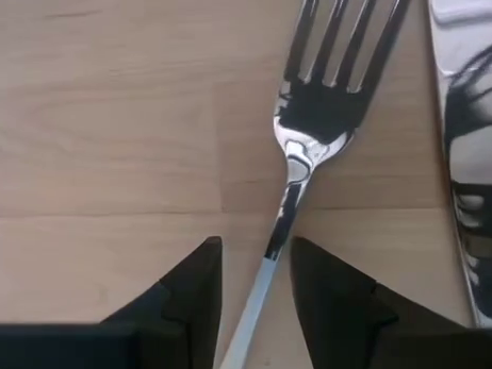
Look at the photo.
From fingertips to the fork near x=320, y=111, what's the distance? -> 4.6 centimetres.
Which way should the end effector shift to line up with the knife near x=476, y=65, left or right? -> Right.
